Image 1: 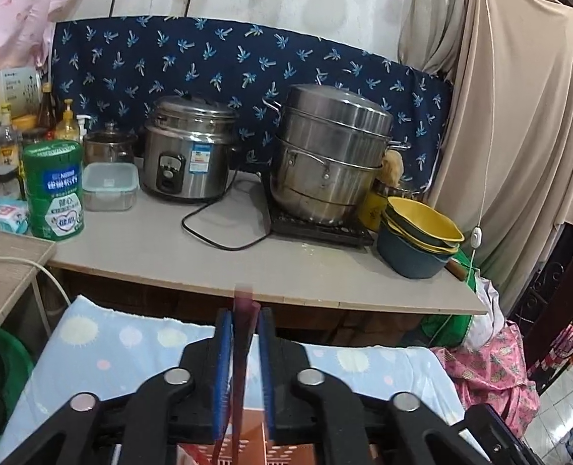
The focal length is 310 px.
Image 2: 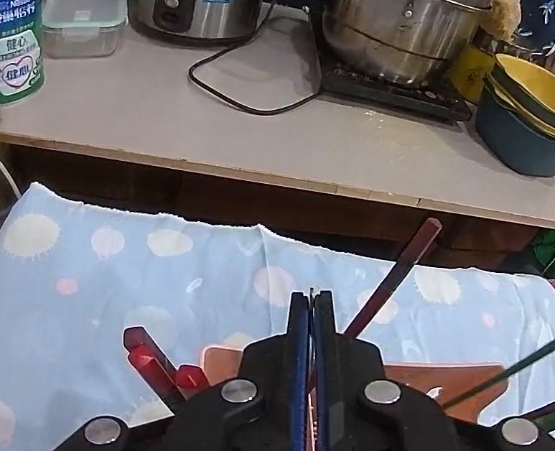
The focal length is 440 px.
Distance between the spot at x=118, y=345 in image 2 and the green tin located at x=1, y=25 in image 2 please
~0.412 metres

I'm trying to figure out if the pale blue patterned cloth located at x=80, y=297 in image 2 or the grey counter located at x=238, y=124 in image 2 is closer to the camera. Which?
the pale blue patterned cloth

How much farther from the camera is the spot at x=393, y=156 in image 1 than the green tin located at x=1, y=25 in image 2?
0.442 metres

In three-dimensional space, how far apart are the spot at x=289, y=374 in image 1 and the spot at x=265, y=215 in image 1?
~0.785 metres

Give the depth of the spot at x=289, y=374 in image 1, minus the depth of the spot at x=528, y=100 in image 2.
-0.524 metres

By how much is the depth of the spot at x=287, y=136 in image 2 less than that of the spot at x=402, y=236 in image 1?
0.129 metres

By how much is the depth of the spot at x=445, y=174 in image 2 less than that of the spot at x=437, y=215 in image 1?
0.216 metres

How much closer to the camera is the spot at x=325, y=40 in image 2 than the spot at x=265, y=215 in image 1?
0.118 metres

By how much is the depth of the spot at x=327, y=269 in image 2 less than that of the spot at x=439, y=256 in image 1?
0.240 metres

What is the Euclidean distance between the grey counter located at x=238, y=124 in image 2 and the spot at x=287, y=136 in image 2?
~0.070 metres

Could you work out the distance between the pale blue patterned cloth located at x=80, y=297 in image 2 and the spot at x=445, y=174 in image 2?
~0.520 metres

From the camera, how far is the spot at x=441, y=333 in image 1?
~0.887 metres

